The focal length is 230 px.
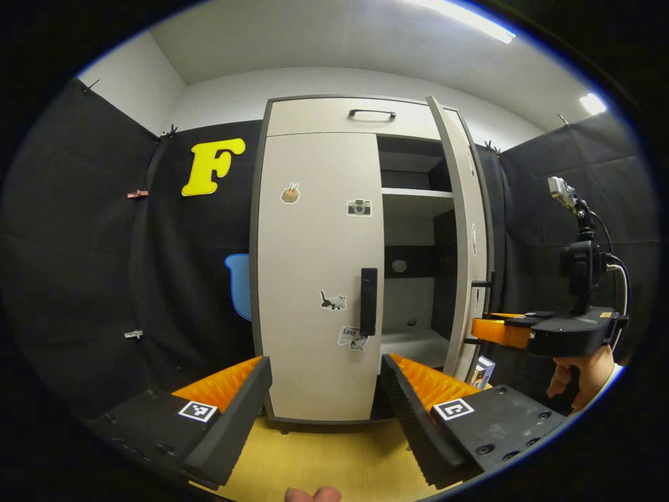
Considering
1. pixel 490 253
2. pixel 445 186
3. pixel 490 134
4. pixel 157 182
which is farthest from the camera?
pixel 490 134

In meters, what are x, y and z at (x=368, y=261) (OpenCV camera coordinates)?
(0.065, 0.022, 0.429)

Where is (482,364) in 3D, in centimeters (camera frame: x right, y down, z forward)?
(43.8, 37.5, 47.1)

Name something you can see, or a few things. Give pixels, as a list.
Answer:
- white wall (325, 84)
- floor (325, 460)
- black cloth (81, 279)

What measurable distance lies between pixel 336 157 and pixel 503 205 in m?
1.01

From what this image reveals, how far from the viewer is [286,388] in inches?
16.77

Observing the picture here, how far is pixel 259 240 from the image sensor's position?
0.42 metres

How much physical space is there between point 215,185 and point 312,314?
714 millimetres

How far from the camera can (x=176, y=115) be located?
78.2cm

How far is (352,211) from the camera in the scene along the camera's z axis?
0.43 metres

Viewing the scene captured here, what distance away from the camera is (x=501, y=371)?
0.80 meters

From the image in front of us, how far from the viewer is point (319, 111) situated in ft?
1.46

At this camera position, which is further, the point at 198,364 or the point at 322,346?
the point at 198,364

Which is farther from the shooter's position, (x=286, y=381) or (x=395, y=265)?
(x=395, y=265)

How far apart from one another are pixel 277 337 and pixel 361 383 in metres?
0.23

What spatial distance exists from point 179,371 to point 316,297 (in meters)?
0.89

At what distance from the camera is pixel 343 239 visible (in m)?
0.43

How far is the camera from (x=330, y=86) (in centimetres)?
96.7
